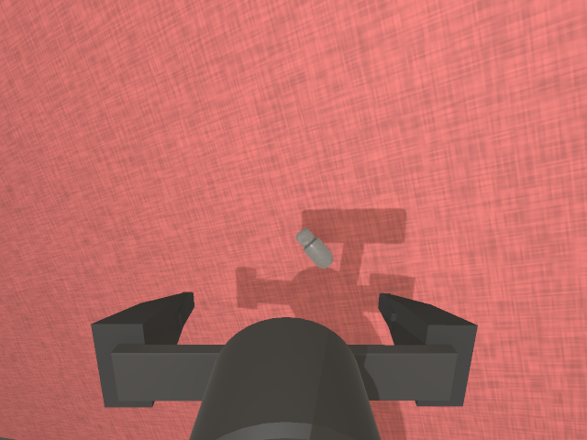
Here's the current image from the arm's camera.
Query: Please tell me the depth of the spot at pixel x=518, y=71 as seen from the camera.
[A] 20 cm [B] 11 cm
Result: [A] 20 cm
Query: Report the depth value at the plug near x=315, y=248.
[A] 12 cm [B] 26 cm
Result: [B] 26 cm
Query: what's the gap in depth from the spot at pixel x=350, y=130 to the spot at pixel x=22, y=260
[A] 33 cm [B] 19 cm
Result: [B] 19 cm
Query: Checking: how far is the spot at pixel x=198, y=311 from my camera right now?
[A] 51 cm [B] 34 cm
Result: [B] 34 cm
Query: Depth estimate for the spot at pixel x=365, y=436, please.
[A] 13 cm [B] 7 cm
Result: [B] 7 cm
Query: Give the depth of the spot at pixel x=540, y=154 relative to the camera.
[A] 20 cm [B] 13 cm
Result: [A] 20 cm
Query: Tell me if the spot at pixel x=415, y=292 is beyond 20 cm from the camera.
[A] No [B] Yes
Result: [B] Yes
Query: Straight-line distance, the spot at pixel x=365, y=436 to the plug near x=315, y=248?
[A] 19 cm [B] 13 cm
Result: [A] 19 cm
